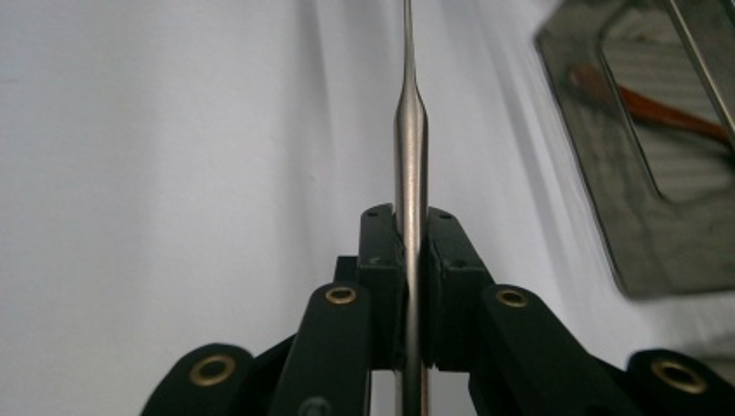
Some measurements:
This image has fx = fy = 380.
farther from lens, point (461, 330) or point (711, 78) - Point (711, 78).
depth to point (638, 167) - 6.1 inches.
slim metal utensil visible - True.
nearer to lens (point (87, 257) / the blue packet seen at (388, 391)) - No blue packet in view.
